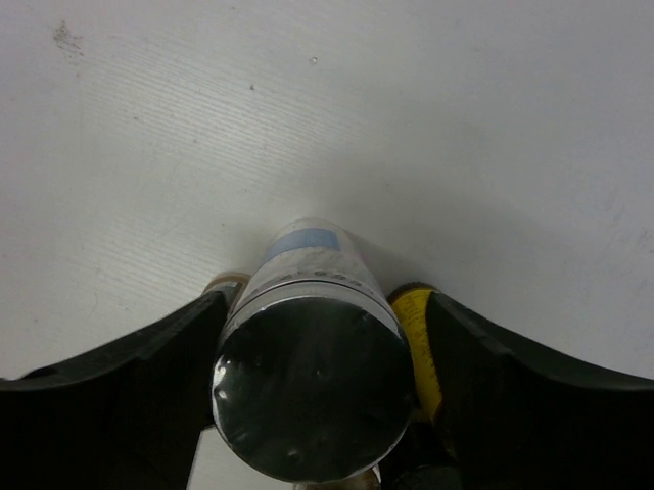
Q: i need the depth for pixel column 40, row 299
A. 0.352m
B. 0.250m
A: B
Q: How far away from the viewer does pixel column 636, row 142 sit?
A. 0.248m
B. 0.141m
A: A
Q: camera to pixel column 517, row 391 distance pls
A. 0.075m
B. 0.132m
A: A
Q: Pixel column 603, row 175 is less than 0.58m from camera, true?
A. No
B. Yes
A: B
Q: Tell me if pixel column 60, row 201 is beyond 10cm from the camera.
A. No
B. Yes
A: B
